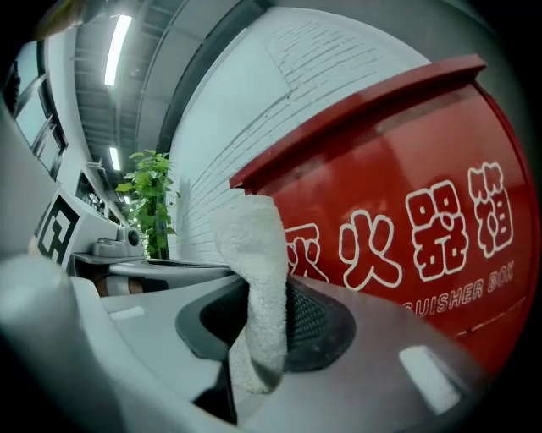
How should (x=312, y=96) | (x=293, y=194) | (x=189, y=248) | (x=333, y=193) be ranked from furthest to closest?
(x=189, y=248) > (x=312, y=96) > (x=293, y=194) > (x=333, y=193)

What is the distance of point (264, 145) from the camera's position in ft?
1.586

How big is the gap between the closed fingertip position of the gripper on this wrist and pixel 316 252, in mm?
53

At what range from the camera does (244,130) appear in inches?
22.56

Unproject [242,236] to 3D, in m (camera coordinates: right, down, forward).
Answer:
(-0.018, 0.017, 0.085)

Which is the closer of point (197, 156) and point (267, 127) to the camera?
point (267, 127)

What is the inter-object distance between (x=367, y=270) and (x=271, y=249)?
79 millimetres

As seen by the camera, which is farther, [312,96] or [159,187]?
[159,187]

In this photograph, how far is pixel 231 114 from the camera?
66.6 cm

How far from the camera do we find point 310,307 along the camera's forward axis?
60 mm

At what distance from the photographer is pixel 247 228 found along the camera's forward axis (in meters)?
0.086

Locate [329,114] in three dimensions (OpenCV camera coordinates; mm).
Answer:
(54, -87, 93)

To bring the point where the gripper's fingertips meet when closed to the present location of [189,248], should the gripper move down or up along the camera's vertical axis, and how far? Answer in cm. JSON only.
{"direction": "down", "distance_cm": 30.9}

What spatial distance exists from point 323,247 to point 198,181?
3.508 feet

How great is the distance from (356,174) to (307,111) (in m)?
0.412

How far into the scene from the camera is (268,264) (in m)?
0.082

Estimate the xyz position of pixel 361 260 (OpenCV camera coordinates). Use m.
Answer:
(0.074, 0.040, 0.086)

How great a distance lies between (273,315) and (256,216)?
0.072 meters

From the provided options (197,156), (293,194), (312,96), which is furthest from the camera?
(197,156)

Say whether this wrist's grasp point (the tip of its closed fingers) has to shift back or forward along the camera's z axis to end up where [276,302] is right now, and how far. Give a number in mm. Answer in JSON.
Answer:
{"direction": "back", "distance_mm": 29}

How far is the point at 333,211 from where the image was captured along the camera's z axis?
0.345 ft

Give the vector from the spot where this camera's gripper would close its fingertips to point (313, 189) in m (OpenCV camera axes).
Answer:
(0.050, -0.074, 0.013)

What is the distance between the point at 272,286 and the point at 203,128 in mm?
1342

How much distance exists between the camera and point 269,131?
0.467m

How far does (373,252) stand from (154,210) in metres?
1.465

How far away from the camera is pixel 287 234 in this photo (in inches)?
5.37
